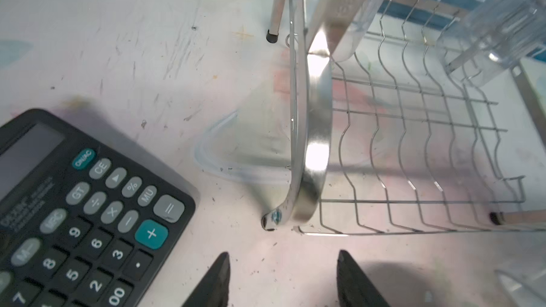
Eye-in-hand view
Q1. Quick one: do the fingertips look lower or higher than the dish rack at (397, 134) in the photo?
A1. Lower.

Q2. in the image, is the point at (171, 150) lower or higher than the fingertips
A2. Higher.

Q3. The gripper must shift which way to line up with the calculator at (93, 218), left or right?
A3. Left.

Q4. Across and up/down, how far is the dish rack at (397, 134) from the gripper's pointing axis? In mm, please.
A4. 162 mm right; 28 mm down.

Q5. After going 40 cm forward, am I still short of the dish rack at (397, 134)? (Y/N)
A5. N.

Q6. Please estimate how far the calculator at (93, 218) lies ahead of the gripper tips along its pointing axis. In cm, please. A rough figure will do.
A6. 6 cm.

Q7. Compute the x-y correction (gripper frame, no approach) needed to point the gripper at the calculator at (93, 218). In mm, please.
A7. 149 mm left; 34 mm down.

